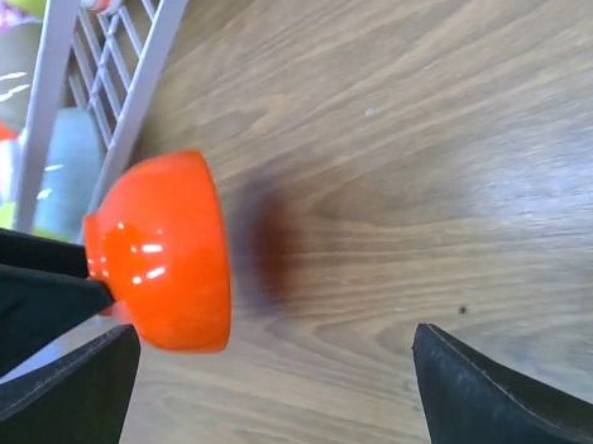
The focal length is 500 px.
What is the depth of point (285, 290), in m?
0.29
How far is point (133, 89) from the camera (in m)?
0.30
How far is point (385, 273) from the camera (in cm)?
23.0
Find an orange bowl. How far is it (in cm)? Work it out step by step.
Position in the image: (154, 237)
Edges: (144, 161), (170, 349)
Size in pixels = sqrt((170 - 144)**2 + (349 - 161)**2) = 190 px
True size ~ 9.1 cm
Depth = focal length * true size / size in pixels = 500 * 9.1 / 190 = 23.9 cm
